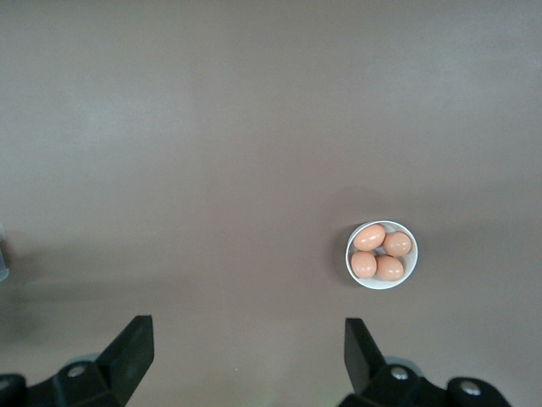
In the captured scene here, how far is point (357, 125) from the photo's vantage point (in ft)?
1.778

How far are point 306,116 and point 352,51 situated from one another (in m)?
0.124

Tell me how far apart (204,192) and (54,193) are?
26.6cm

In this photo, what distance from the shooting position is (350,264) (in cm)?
57.6

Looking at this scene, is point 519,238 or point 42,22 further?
point 519,238

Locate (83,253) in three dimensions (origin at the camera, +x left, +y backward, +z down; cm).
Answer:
(34.5, -59.1, 8.8)

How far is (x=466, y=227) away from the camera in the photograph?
57.2cm

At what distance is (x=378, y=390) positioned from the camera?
0.097 metres

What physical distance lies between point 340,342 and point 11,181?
2.166ft

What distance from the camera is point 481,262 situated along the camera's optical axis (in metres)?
0.584

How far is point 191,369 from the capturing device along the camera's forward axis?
63.3 cm

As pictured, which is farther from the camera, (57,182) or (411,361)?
(411,361)

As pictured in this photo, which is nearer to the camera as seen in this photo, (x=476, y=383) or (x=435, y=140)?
(x=476, y=383)

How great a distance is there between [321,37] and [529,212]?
466 mm

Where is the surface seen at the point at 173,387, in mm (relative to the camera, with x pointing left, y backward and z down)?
(197, -641, 361)

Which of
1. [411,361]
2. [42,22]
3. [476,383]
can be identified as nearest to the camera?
[476,383]

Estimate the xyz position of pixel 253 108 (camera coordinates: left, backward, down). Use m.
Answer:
(0.032, -0.539, -0.159)

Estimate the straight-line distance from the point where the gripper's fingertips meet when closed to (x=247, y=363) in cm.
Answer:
52.7

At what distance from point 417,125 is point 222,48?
34.3 cm

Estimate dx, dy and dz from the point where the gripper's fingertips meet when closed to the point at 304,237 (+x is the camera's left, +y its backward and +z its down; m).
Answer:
(-0.066, -0.416, -0.002)

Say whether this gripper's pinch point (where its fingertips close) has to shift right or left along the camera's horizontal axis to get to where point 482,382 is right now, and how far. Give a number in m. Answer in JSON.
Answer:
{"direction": "right", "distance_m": 0.073}

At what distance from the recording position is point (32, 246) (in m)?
0.590

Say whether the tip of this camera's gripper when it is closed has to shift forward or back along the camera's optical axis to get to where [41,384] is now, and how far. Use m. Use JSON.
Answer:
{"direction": "back", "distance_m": 0.060}

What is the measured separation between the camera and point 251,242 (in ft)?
1.912

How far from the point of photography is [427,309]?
602 millimetres

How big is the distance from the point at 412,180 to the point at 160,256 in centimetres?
46.2

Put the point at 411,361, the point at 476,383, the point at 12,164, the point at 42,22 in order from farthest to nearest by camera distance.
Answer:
the point at 411,361, the point at 12,164, the point at 42,22, the point at 476,383
